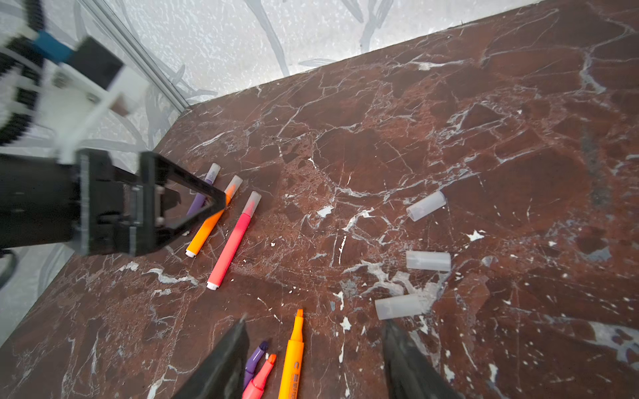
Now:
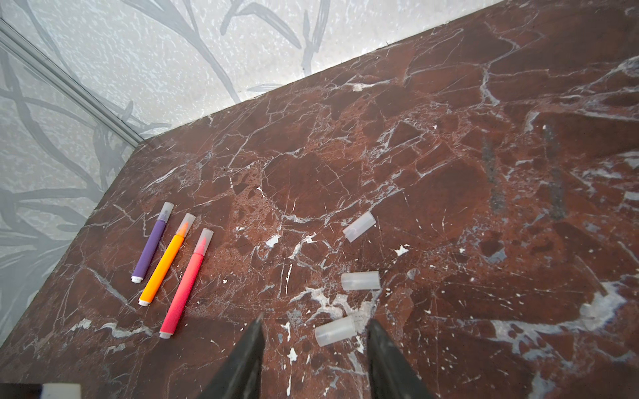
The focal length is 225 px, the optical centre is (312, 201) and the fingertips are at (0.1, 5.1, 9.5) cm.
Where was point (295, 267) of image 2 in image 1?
[349, 239]
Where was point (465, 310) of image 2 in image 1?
[555, 306]
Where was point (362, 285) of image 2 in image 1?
[429, 265]
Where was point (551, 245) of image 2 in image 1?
out of view
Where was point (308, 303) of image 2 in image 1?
[364, 276]
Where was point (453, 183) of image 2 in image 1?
[542, 172]
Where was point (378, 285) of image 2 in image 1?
[448, 267]
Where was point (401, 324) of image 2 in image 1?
[473, 310]
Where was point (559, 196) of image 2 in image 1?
out of view
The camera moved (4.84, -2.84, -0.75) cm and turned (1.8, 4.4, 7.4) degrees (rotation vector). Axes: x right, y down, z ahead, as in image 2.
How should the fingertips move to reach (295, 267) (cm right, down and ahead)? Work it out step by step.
Match in image 1: (349, 239)
Lens distortion: small
With the camera's turn undone = (349, 239) rotated by (-1.8, -4.4, -7.4) degrees = (337, 242)
Disparity in x = 337 − 295 = 42 px
Pixels from centre = 337 − 312 = 25 px
Depth = (focal length × move right − pixels from centre × move ahead) / disparity = (225 × 4.84 − 25 × (-0.75)) / 42 = (1089 − (-18.75)) / 42 = 1107.75 / 42 = 26.4 cm
Right of the camera ≈ -2.0 cm
Down from the camera ≈ 7.3 cm
Offset = (right, down, depth) − fingertips = (-2.0, 7.3, 26.4) − (0.1, 5.1, 9.5) = (-2.1, 2.2, 16.9) cm
Is that point where the fingertips would close? no
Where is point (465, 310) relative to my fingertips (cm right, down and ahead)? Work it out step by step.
Match in image 1: (555, 306)
Lens distortion: small
With the camera's turn undone = (555, 306) rotated by (-1.8, -4.4, -7.4) degrees = (534, 277)
Disparity in x = 534 − 465 = 69 px
Pixels from centre = 534 − 312 = 222 px
Depth = (focal length × move right − pixels from centre × move ahead) / disparity = (225 × 4.84 − 222 × (-0.75)) / 69 = (1089 − (-166.5)) / 69 = 1255.5 / 69 = 18.2 cm
Right of the camera ≈ 12.4 cm
Down from the camera ≈ 8.3 cm
Offset = (right, down, depth) − fingertips = (12.4, 8.3, 18.2) − (0.1, 5.1, 9.5) = (12.3, 3.2, 8.7) cm
Is that point where the fingertips would close? no
